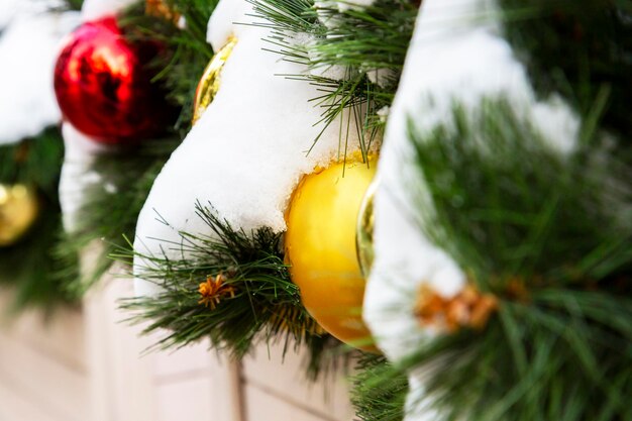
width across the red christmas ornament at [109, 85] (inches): 3
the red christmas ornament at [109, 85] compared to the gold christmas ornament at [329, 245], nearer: gold christmas ornament
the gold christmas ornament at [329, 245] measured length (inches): 3
